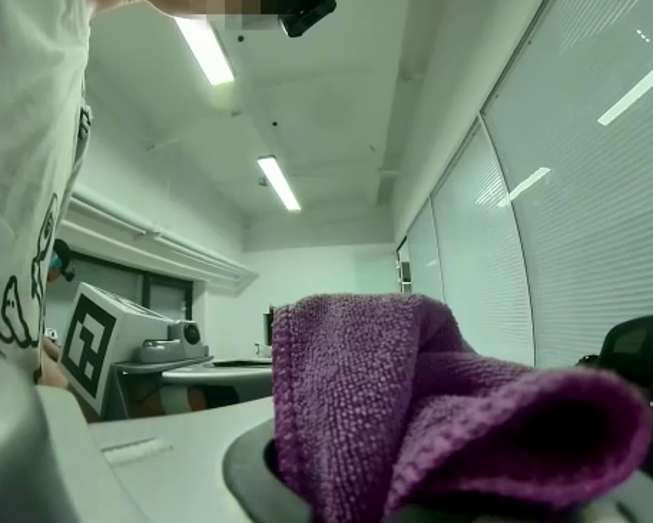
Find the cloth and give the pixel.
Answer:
(448,404)

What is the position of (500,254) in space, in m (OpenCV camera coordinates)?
(1.026, -0.057, 1.031)

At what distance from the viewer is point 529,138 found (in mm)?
693

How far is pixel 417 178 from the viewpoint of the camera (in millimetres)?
2464

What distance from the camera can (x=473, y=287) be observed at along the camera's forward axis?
1.370 meters

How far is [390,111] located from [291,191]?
161.2 cm

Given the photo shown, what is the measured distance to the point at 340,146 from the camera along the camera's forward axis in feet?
9.498

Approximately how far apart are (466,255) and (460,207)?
1.341 feet

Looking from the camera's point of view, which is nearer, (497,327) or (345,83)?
(497,327)

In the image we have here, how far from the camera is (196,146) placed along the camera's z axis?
2.659 m

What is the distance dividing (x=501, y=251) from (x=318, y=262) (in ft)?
11.534

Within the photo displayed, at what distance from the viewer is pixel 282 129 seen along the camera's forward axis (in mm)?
2564

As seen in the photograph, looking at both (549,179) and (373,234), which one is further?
(373,234)

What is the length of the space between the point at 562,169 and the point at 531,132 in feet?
0.910

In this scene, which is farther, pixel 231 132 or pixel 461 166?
pixel 231 132

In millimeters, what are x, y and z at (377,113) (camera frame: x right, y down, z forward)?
(540, -1785, 2292)

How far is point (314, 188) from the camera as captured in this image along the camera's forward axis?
390.6 centimetres

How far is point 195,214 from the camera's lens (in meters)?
3.255
